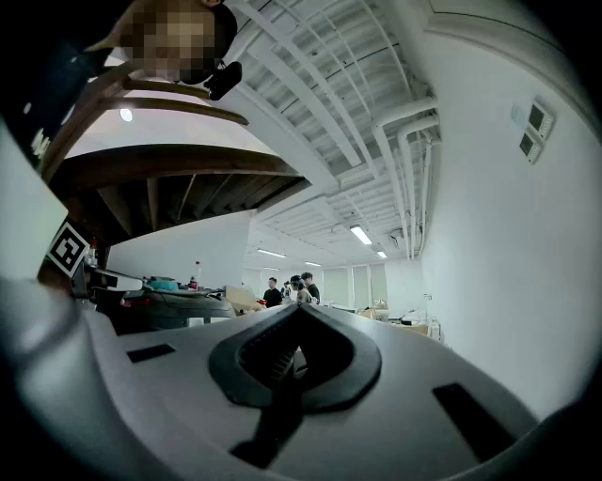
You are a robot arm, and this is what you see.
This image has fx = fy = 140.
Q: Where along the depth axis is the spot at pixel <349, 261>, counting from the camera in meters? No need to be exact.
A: 5.4
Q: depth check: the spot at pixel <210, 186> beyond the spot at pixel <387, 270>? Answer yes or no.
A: No.
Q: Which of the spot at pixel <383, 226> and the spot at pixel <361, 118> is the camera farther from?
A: spot at pixel <383, 226>
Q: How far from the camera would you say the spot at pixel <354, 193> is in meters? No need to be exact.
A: 2.1
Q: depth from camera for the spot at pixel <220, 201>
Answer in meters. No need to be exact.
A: 1.5
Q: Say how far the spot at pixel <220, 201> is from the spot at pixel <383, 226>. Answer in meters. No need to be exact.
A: 3.3
